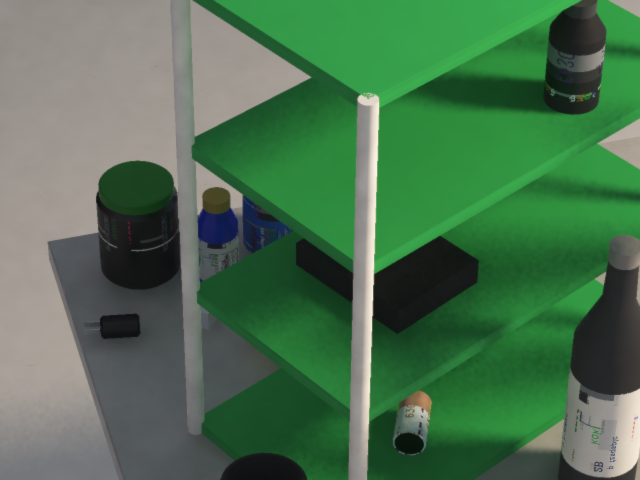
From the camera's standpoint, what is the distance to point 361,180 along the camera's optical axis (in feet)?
5.801

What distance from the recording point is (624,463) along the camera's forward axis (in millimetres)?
2095

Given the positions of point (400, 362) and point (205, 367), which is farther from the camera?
point (205, 367)

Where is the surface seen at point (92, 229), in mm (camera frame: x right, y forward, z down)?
(-385, 3661, -18)

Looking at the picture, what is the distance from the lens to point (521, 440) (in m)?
2.180

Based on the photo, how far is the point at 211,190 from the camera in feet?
7.595

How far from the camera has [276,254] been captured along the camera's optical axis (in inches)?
83.63

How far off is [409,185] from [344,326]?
0.603 ft

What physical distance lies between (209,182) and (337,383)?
181.0 cm

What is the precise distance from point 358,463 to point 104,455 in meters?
1.326

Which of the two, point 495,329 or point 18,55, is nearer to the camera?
point 495,329

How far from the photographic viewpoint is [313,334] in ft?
6.671

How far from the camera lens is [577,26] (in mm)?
1960

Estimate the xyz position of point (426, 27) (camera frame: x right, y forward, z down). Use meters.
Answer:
(0.089, 1.807, -0.178)

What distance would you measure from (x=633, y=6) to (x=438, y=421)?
7.121ft

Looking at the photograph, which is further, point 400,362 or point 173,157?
point 173,157

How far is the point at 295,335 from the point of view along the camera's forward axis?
203.2 centimetres
